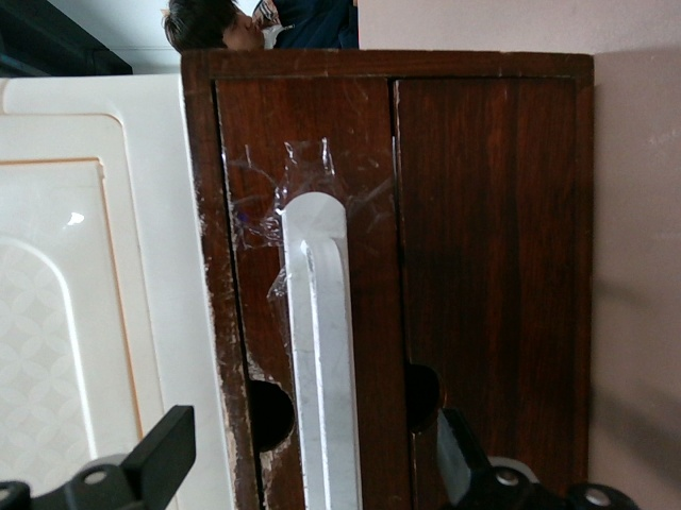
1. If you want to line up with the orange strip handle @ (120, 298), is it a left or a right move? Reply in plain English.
Going by the photo, left.
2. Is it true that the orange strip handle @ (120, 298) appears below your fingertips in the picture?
No.
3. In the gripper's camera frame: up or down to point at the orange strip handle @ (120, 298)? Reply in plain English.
Should be up.
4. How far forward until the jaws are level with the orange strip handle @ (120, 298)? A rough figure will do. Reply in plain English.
The orange strip handle @ (120, 298): 4 centimeters.
